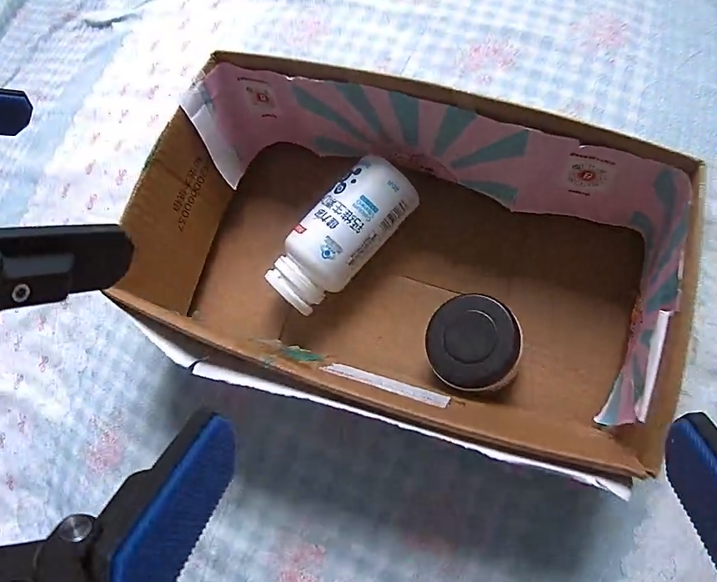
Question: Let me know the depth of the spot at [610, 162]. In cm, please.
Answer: It's about 24.8 centimeters away.

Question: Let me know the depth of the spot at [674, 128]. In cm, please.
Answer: It's about 31.8 centimeters away.

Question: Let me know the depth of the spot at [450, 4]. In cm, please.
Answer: It's about 39.7 centimeters away.

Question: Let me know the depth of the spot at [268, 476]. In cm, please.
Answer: It's about 32.1 centimeters away.

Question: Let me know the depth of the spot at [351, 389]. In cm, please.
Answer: It's about 23.0 centimeters away.

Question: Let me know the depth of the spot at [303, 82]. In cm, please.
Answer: It's about 29.3 centimeters away.

